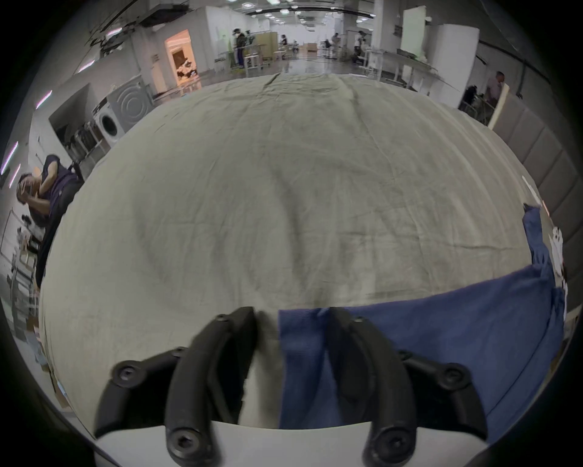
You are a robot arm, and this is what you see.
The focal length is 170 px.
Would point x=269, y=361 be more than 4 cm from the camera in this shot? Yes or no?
Yes
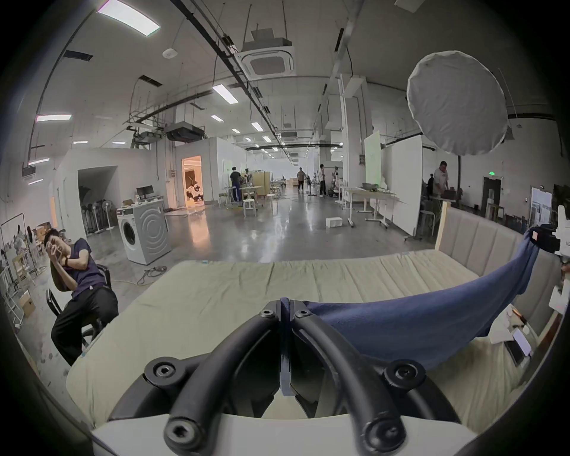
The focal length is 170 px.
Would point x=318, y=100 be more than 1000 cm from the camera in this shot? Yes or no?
No
